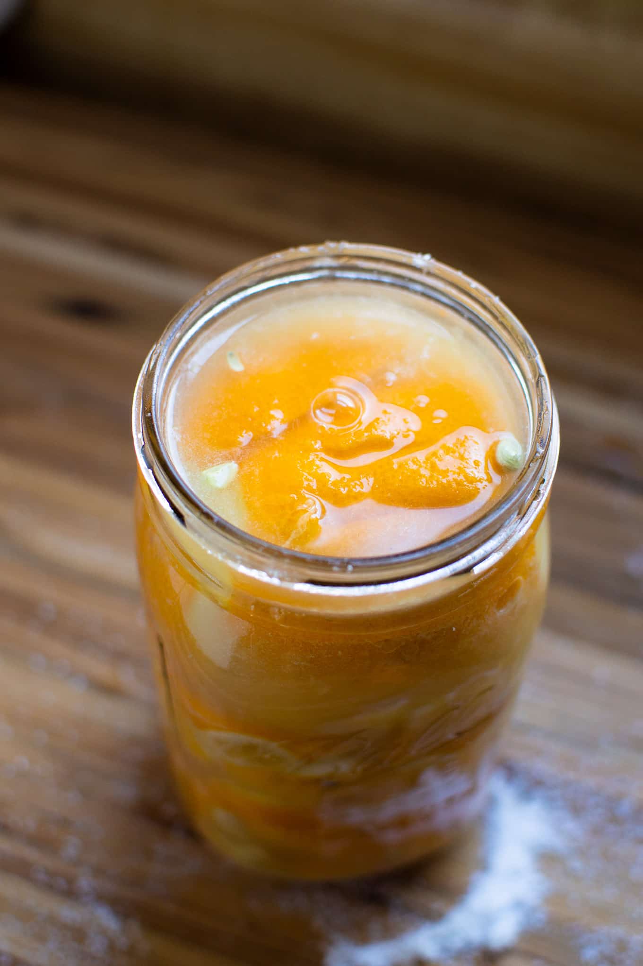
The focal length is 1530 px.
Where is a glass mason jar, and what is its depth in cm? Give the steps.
Pixel: (336, 638)
Edges: (327, 875), (356, 247)
Apparent size = sqrt((356 - 327)**2 + (875 - 247)**2) = 629 px
Physical size ~ 13.3 cm
Depth = focal length * physical size / apparent size = 1530 * 13.3 / 629 = 32.4 cm
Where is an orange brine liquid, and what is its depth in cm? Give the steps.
Pixel: (316, 664)
Edges: (326, 877), (355, 288)
Apparent size = sqrt((355 - 326)**2 + (877 - 288)**2) = 590 px
Physical size ~ 12.5 cm
Depth = focal length * physical size / apparent size = 1530 * 12.5 / 590 = 32.4 cm
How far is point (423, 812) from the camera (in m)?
0.367
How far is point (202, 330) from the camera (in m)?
0.339
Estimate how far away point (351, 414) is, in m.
0.319
